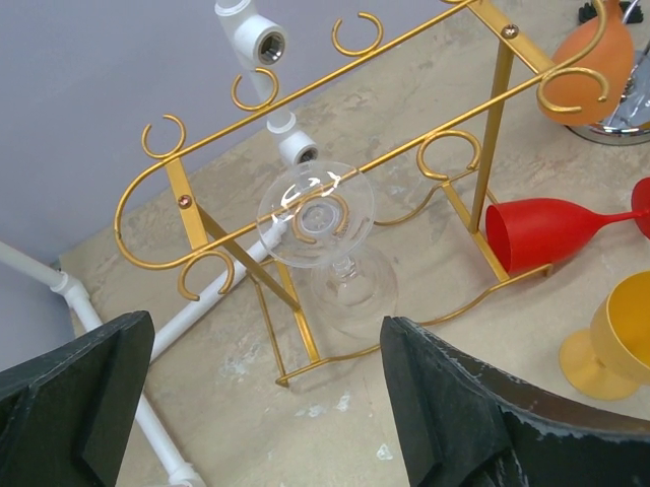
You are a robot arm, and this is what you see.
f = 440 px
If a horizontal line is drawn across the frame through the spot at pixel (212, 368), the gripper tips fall above it.
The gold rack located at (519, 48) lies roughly 234 mm from the fingertips.
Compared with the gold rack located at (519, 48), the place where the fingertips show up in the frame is lower.
